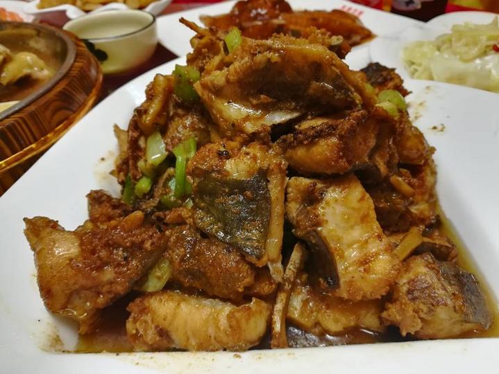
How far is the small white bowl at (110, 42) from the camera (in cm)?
49.9
